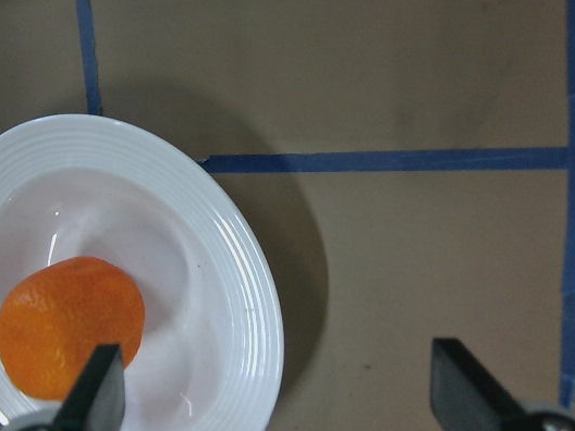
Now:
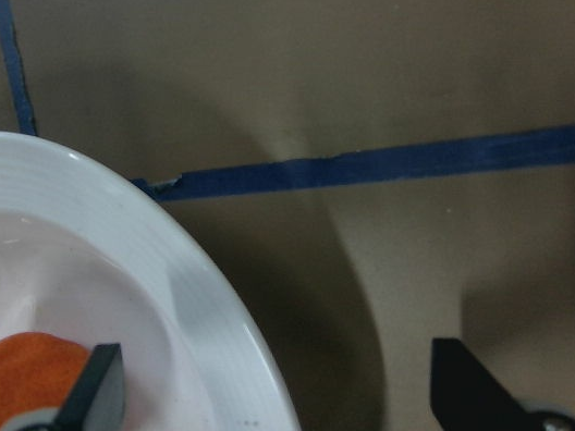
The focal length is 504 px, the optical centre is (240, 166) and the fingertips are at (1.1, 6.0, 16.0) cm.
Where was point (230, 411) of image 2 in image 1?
[237, 304]
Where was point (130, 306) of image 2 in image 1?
[162, 242]
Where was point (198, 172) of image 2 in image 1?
[222, 155]
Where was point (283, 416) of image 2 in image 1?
[273, 305]
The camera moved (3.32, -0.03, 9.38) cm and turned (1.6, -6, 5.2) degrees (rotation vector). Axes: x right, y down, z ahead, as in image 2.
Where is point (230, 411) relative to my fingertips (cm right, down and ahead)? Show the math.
In image 1: (237, 304)
Lens distortion: small
With the camera's turn undone = (237, 304) rotated by (-1.6, 6, -5.2) degrees = (303, 317)
Shift in y = 317 - 411 = -94 px
Pixels from centre = 317 - 166 = 151 px
Depth = (focal length × move down - pixels from centre × move ahead) / shift = (504 × (-0.03) - 151 × 9.38) / (-94) = (-15.12 - 1416.38) / (-94) = -1431.5 / (-94) = 15.2 cm
Right of the camera = (x - centre x) × depth / focal length = (230 - 240) × 15.2 / 504 = -0.3 cm
Down from the camera = (y - centre y) × depth / focal length = (411 - 166) × 15.2 / 504 = 7.4 cm
Offset = (right, down, depth) - fingertips = (-0.3, 7.4, 15.2) - (1.1, 6.0, 16.0) = (-1.4, 1.4, -0.8) cm
Is that point where the fingertips would close? maybe
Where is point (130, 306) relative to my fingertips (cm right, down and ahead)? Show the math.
In image 1: (162, 242)
Lens distortion: small
With the camera's turn undone = (162, 242) rotated by (-1.6, 6, -5.2) degrees = (223, 260)
Shift in x = 223 - 130 = 93 px
Pixels from centre = 223 - 240 = -17 px
Depth = (focal length × move right - pixels from centre × move ahead) / shift = (504 × 3.32 - (-17) × 9.38) / 93 = (1673.28 - (-159.46)) / 93 = 1832.74 / 93 = 19.7 cm
Right of the camera = (x - centre x) × depth / focal length = (130 - 240) × 19.7 / 504 = -4.3 cm
Down from the camera = (y - centre y) × depth / focal length = (306 - 166) × 19.7 / 504 = 5.5 cm
Offset = (right, down, depth) - fingertips = (-4.3, 5.5, 19.7) - (1.1, 6.0, 16.0) = (-5.4, -0.5, 3.7) cm
Is that point where the fingertips would close? no
